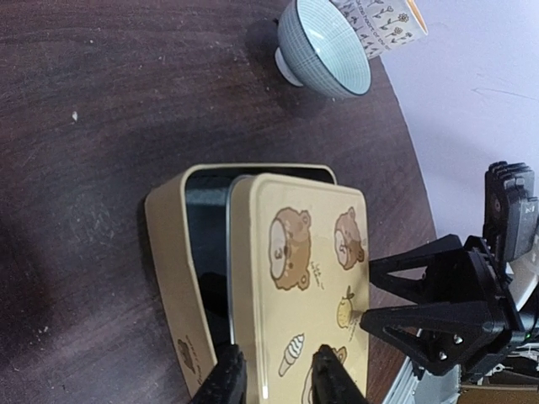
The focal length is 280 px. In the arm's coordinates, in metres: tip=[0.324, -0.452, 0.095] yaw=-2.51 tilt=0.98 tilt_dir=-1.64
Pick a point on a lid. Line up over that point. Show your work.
Lid: pixel (298, 252)
Spot straight below the gripper: (251, 349)
Offset right in the picture ≈ 0.027 m
Offset up in the picture ≈ 0.042 m
Picture right, in the arm's axes = (cos(yaw), sin(yaw)) = (cos(-2.51), sin(-2.51)) = (-0.807, -0.590)
Picture up, in the arm's axes = (-sin(yaw), cos(yaw)) = (0.590, -0.807)
Move = offset right · picture right + offset up · picture up = 0.027 · (-0.807, -0.590) + 0.042 · (0.590, -0.807) = (0.003, -0.050) m
New position = tip + move = (0.324, -0.452) + (0.003, -0.050) = (0.327, -0.502) m
Distance to move = √(0.003² + (-0.050)²) = 0.050 m
Lined up already (within 0.02 m)? 0.050 ≥ 0.02, so no
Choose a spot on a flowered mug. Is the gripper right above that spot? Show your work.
Flowered mug: pixel (386, 24)
Spot straight below the gripper: (251, 349)
Offset right in the picture ≈ 0.162 m
Offset up in the picture ≈ 0.311 m
Picture right, in the arm's axes = (cos(yaw), sin(yaw)) = (cos(-2.51), sin(-2.51)) = (-0.807, -0.590)
Picture up, in the arm's axes = (-sin(yaw), cos(yaw)) = (0.590, -0.807)
Move = offset right · picture right + offset up · picture up = 0.162 · (-0.807, -0.590) + 0.311 · (0.590, -0.807) = (0.053, -0.347) m
New position = tip + move = (0.324, -0.452) + (0.053, -0.347) = (0.377, -0.799) m
Distance to move = √(0.053² + (-0.347)²) = 0.351 m
Lined up (within 0.02 m)? 0.351 ≥ 0.02, so no
